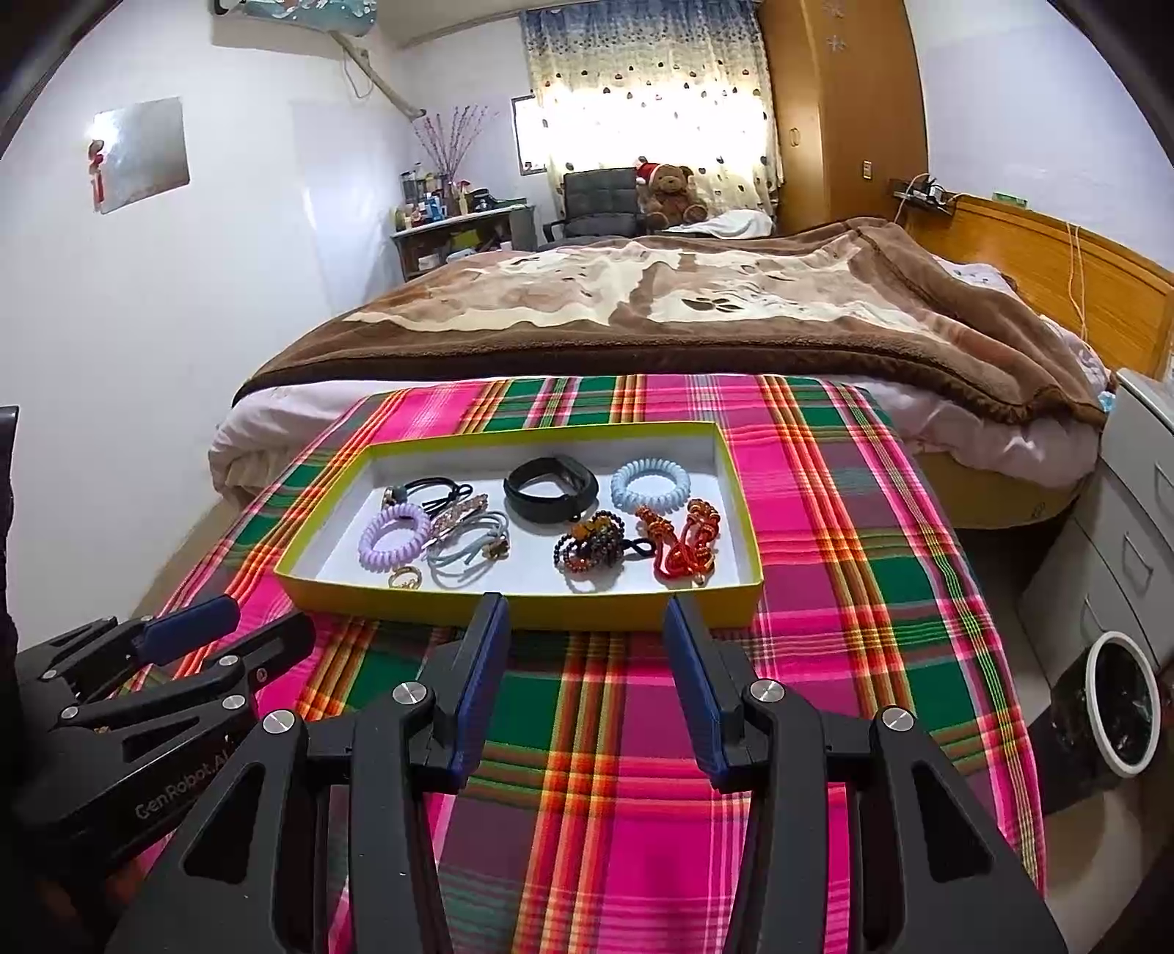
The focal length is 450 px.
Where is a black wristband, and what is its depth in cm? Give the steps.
Position in the image: (580, 485)
Opposite edges: (505, 494), (598, 485)
Size in pixels = √((598 - 505)² + (494 - 485)²) = 93 px
Real size ≈ 6.0 cm
Distance = focal length × real size / size in pixels = 450 × 6.0 / 93 = 29.0 cm
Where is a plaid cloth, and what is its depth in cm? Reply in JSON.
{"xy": [588, 833], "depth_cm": 14.1}
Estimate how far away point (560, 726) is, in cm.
18.2
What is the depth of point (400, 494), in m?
0.320
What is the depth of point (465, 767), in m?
0.067
